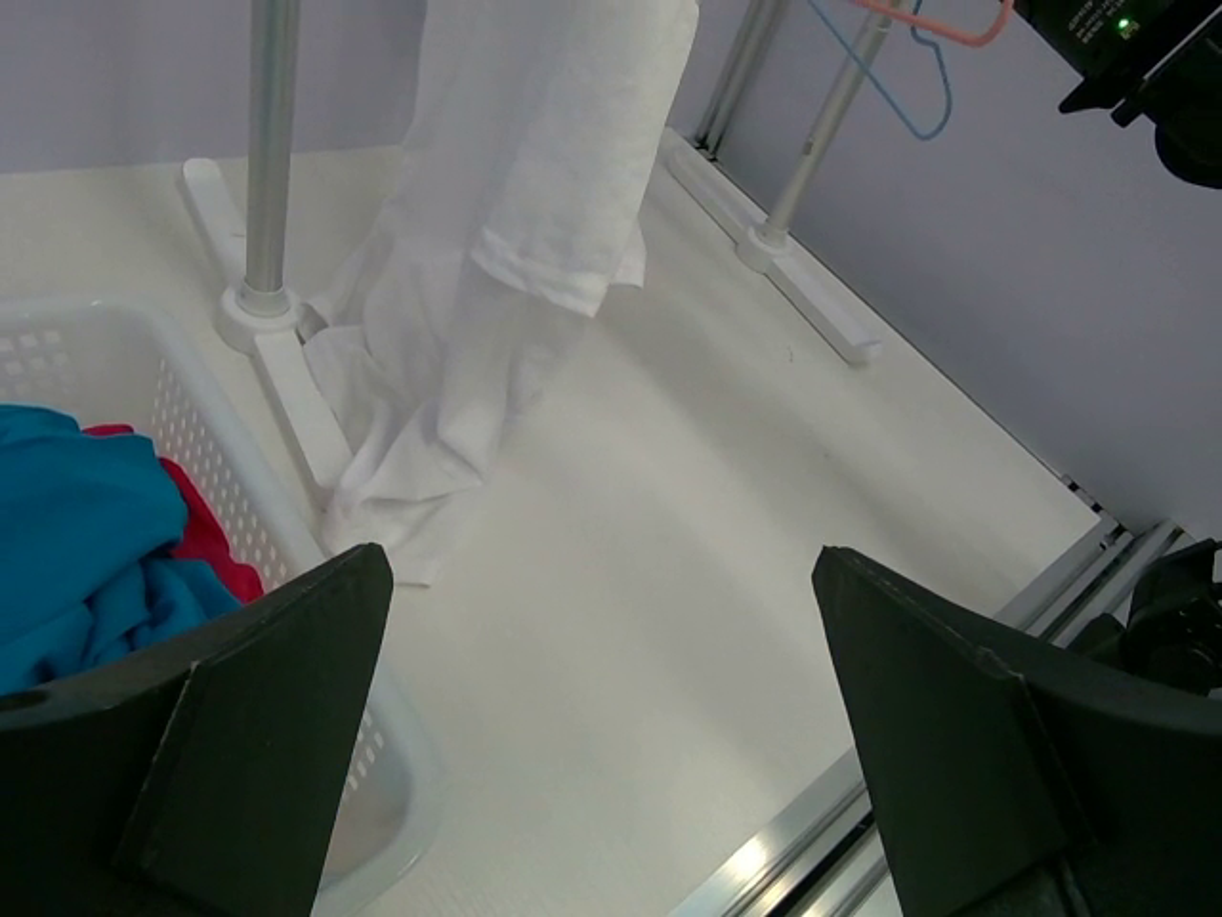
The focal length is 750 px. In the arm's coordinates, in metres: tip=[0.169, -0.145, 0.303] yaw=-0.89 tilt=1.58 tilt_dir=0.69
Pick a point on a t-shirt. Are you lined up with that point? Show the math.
T-shirt: at (516, 230)
Spot straight below the gripper: (431, 884)
Gap right in the image ≈ -0.025 m (measured in the arm's xy plane; from this camera angle, the point appears right of the landing spot)
Gap up in the image ≈ 0.207 m
Image right, in the arm's axes = (cos(yaw), sin(yaw)) = (cos(-0.89), sin(-0.89)) = (0.629, -0.777)
Image up, in the arm's axes = (-sin(yaw), cos(yaw)) = (0.777, 0.629)
Move = gap right · image right + gap up · image up = -0.025 · (0.629, -0.777) + 0.207 · (0.777, 0.629) = (0.145, 0.150) m
New position = tip + move = (0.169, -0.145) + (0.145, 0.150) = (0.314, 0.005) m
Distance to move = √(0.145² + 0.150²) = 0.209 m
Lined up (within 0.02 m)? 0.209 ≥ 0.02, so no
